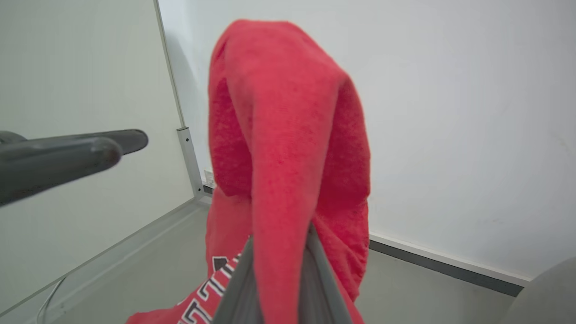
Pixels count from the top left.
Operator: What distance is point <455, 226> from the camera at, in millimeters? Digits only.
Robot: 600
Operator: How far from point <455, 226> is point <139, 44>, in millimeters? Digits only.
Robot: 1053
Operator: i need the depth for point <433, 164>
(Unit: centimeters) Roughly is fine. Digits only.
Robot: 58
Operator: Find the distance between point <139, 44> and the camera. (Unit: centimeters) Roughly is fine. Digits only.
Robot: 71
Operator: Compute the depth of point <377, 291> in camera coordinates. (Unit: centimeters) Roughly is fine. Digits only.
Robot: 60
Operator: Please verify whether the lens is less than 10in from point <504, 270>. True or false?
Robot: False.
